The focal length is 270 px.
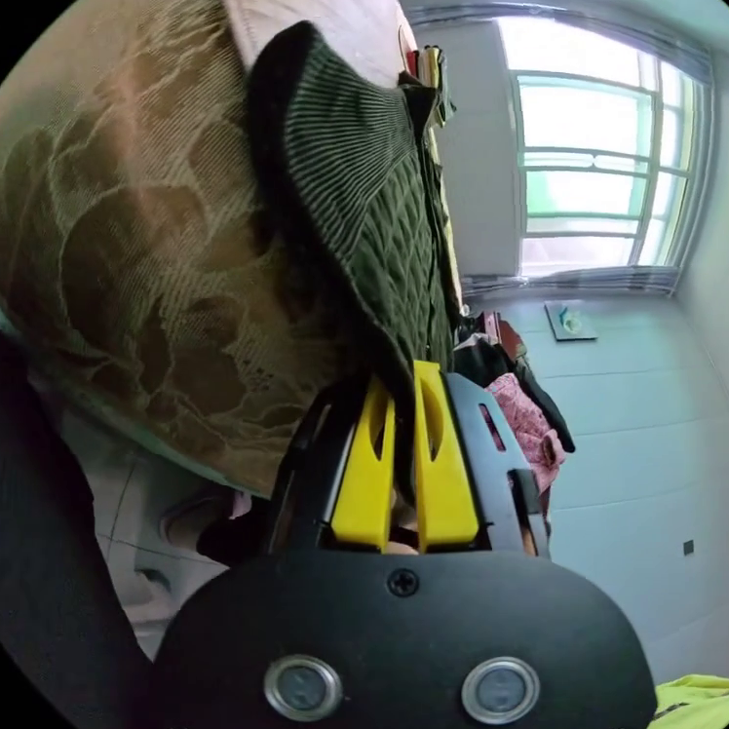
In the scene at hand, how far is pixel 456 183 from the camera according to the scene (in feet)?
5.668

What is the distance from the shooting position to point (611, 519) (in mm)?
1124

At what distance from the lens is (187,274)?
0.294 feet

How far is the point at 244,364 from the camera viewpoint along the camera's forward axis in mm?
119

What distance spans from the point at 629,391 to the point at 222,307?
254.7cm

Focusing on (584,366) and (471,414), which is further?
(584,366)

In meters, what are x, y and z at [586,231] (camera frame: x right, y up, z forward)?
(1.918, 1.211, 1.757)

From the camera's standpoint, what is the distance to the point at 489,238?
204.5cm

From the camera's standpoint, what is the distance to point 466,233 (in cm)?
205.8

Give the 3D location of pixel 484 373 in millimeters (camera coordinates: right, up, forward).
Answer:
(432, -32, 929)

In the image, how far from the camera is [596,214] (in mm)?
1609

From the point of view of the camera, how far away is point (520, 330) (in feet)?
7.226

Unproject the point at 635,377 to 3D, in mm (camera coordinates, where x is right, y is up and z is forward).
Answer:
(2177, -98, 1526)

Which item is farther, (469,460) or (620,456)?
(620,456)

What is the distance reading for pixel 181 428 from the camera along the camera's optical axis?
14.8cm

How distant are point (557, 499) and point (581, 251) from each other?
2.213m

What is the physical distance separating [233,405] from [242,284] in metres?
0.069

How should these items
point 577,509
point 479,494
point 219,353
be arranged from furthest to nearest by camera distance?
point 577,509 → point 219,353 → point 479,494

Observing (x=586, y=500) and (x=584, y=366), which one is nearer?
(x=586, y=500)

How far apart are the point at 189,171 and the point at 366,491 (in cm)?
11.5

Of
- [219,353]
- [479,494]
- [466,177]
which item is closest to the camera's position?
[479,494]

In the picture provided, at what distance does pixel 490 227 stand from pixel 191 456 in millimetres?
2441

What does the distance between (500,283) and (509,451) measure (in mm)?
2651
